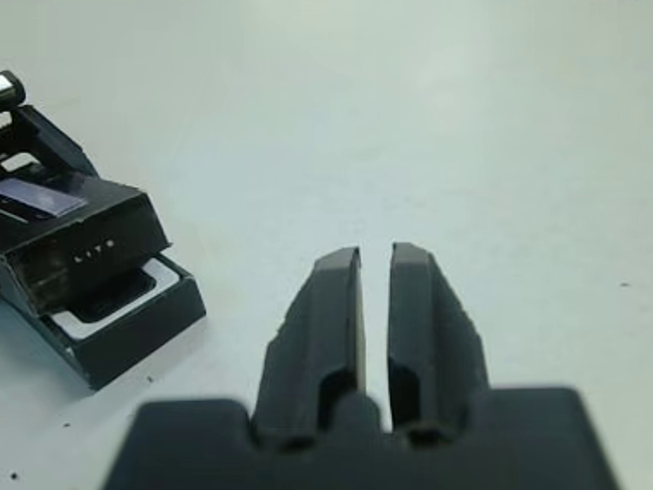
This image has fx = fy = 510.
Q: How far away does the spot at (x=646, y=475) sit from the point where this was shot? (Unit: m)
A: 0.14 m
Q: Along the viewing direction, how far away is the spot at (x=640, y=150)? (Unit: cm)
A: 28 cm
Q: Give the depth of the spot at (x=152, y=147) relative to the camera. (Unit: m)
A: 0.34 m
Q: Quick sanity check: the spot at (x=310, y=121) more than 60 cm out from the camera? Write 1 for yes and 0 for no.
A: 0
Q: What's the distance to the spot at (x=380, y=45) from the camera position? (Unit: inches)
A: 18 in
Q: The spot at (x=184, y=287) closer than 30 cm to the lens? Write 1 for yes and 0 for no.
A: 1
